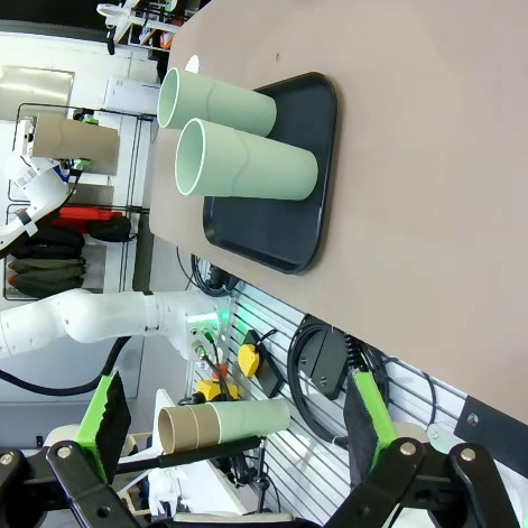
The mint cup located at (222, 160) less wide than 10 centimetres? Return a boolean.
True
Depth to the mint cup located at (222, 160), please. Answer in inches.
16.3 inches
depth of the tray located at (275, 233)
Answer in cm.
56.9 centimetres
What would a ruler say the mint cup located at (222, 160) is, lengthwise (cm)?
17.3 centimetres
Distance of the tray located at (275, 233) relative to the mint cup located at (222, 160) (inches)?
7.2 inches
